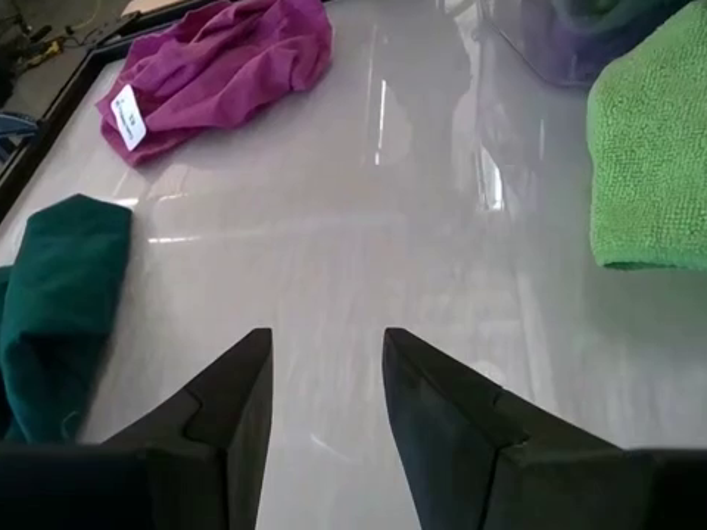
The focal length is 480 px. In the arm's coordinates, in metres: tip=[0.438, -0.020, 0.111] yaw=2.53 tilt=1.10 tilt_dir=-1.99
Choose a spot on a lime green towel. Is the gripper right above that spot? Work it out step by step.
Lime green towel: at (672, 100)
Spot straight below the gripper: (418, 494)
Error right in the picture: about 0.134 m
Error up in the picture: about 0.120 m
Picture right, in the arm's axes = (cos(yaw), sin(yaw)) = (cos(2.53), sin(2.53)) = (-0.819, 0.574)
Picture up, in the arm's axes = (-sin(yaw), cos(yaw)) = (-0.574, -0.819)
Move = error right * picture right + error up * picture up = 0.134 * (-0.819, 0.574) + 0.120 * (-0.574, -0.819) = (-0.179, -0.021) m
Goal = tip + move = (0.438, -0.020) + (-0.179, -0.021) = (0.259, -0.041) m
Distance to move = sqrt((-0.179)^2 + (-0.021)^2) = 0.180 m
Lined up (within 0.02 m)? 0.180 >= 0.02, so no
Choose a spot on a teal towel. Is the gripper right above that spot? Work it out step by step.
Teal towel: at (8, 326)
Spot straight below the gripper: (418, 494)
Error right in the picture: about -0.191 m
Error up in the picture: about 0.086 m
Picture right, in the arm's axes = (cos(yaw), sin(yaw)) = (cos(2.53), sin(2.53)) = (-0.819, 0.574)
Picture up, in the arm's axes = (-sin(yaw), cos(yaw)) = (-0.574, -0.819)
Move = error right * picture right + error up * picture up = -0.191 * (-0.819, 0.574) + 0.086 * (-0.574, -0.819) = (0.107, -0.180) m
Goal = tip + move = (0.438, -0.020) + (0.107, -0.180) = (0.545, -0.200) m
Distance to move = sqrt(0.107^2 + (-0.180)^2) = 0.209 m
Lined up (within 0.02 m)? 0.209 >= 0.02, so no
